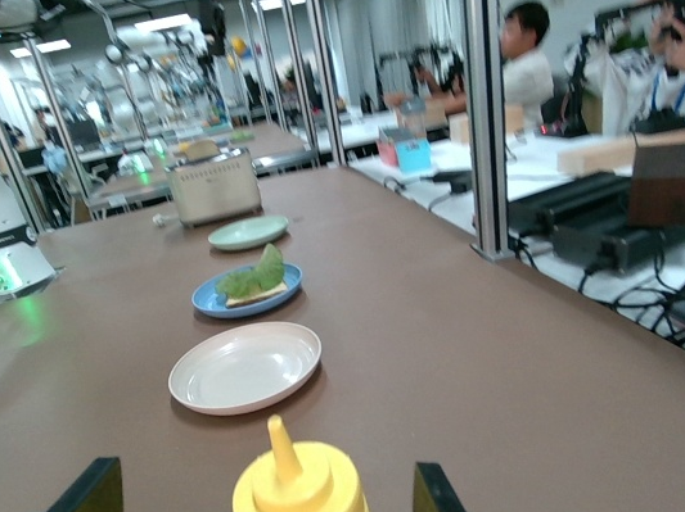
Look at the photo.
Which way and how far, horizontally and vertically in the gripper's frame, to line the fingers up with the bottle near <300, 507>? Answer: Shift 9 millimetres right and 32 millimetres down.
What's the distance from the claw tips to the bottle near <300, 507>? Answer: That's about 47 millimetres.
